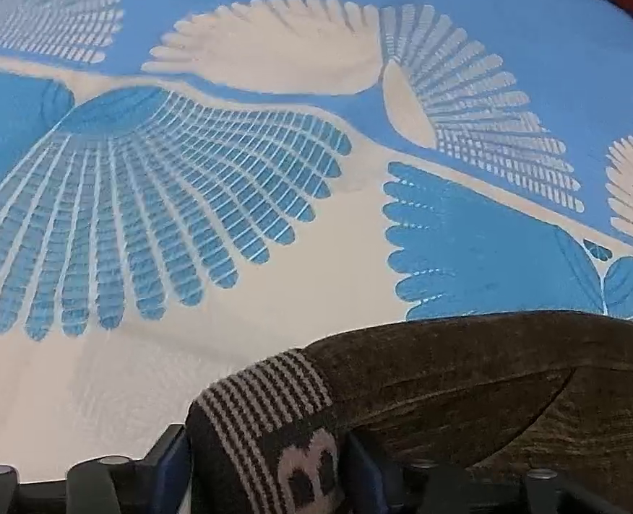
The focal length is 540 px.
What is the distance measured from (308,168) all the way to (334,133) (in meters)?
0.03

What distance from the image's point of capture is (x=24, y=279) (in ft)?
0.65

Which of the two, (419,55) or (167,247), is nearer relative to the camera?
(167,247)

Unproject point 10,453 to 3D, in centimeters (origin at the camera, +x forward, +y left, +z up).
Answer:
(15.8, 10.8, -6.8)

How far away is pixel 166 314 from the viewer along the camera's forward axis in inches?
7.99

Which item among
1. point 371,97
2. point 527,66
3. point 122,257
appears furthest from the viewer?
point 527,66

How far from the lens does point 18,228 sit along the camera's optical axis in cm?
20.8

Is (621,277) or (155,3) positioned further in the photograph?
(155,3)

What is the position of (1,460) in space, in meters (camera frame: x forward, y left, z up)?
(0.156, 0.111, -0.071)

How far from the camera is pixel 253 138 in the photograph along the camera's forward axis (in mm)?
265

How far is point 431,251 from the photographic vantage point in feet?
0.82

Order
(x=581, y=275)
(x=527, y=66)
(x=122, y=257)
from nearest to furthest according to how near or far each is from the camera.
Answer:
(x=122, y=257)
(x=581, y=275)
(x=527, y=66)

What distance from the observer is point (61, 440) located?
0.17m

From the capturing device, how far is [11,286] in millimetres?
193

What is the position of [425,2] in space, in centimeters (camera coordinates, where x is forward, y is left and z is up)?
(39.7, -9.1, 20.8)

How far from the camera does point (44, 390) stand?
174 millimetres

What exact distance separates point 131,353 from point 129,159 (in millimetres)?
99

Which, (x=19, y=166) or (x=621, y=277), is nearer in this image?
(x=19, y=166)

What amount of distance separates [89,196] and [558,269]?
23.7 centimetres

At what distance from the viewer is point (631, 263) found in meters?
0.28

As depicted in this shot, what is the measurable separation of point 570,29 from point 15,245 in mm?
504

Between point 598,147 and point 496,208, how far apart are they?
136 millimetres

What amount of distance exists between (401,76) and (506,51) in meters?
0.12
